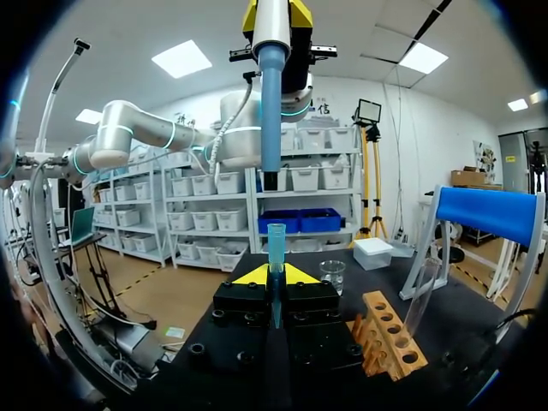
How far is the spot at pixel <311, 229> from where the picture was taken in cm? 176
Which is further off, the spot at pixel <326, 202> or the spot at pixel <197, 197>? spot at pixel <326, 202>
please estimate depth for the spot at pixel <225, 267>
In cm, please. 185
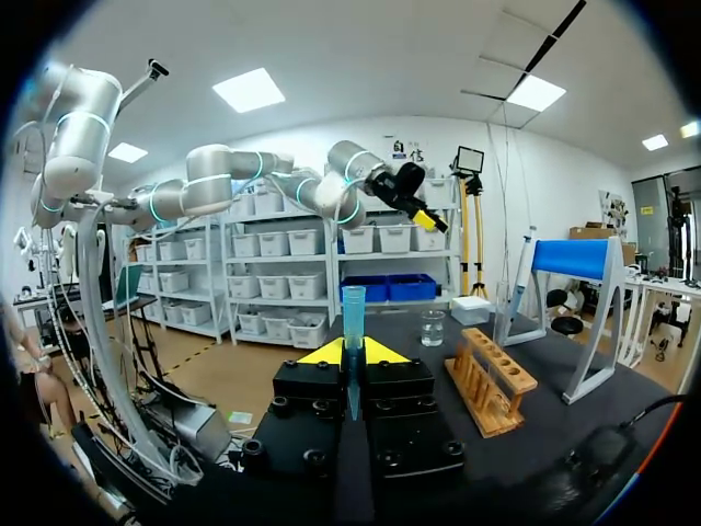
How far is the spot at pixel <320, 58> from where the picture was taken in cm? 144
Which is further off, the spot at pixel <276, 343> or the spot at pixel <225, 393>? spot at pixel <276, 343>
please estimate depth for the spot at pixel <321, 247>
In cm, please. 221
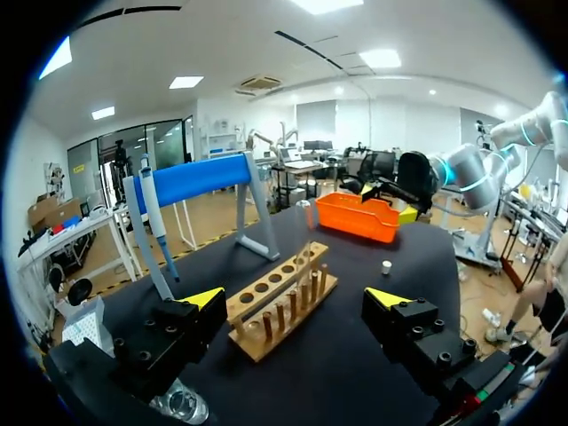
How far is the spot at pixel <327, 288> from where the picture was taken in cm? 36
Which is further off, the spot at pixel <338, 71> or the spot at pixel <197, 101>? spot at pixel <197, 101>
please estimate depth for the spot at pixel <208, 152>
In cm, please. 403
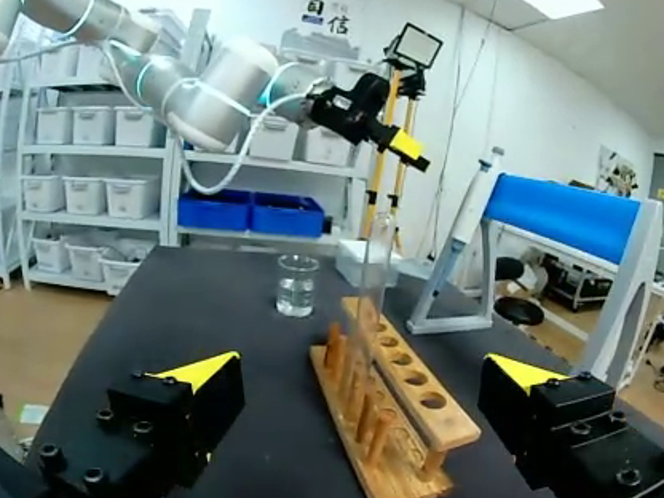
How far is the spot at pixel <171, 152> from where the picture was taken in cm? 168
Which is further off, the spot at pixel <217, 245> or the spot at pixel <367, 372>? spot at pixel <217, 245>
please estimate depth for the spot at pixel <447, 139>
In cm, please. 260
